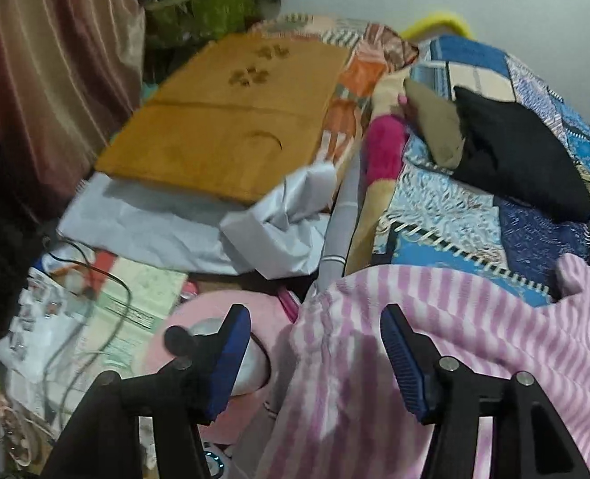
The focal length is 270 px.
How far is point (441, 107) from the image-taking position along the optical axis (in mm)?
305

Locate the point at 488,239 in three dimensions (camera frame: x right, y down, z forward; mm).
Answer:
(172, 0, 201)

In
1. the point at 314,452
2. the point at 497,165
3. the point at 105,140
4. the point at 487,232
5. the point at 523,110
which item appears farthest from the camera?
the point at 105,140

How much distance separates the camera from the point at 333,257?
0.882ft

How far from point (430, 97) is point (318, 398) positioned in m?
0.382

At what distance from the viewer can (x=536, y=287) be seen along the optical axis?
16.5cm

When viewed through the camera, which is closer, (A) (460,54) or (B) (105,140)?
(A) (460,54)

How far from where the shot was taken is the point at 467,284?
0.474 feet

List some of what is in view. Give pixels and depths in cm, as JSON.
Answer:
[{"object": "pink-striped pants", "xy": [511, 332], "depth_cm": 12.2}, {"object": "bed", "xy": [530, 232], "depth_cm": 22.3}, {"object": "black folded garment", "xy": [519, 159], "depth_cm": 23.6}, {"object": "wooden board", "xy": [229, 115], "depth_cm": 37.6}]

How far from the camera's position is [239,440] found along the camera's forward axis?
0.226 meters

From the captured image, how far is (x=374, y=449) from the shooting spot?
0.093 metres

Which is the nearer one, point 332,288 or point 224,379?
point 224,379

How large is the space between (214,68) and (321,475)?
61.3 centimetres

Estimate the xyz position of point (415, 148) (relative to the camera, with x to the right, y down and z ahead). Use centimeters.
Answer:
(14.2, -11.0, 29.1)

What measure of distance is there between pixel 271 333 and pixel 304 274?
0.073 meters

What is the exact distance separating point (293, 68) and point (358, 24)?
0.487 m

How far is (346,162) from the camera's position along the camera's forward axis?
383 mm

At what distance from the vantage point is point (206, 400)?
62mm
